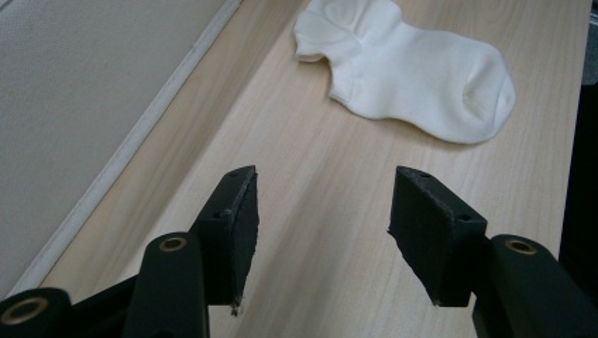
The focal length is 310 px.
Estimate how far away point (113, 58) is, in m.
0.142
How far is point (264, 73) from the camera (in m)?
0.203
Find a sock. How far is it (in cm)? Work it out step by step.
Pixel: (413, 75)
Edges: (297, 22), (506, 117)
Span in pixels = sqrt((506 - 297)**2 + (117 - 22)**2) = 230 px
Real span ~ 15.2 cm
Depth = focal length * real span / span in pixels = 310 * 15.2 / 230 = 20.5 cm
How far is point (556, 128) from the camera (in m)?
0.195
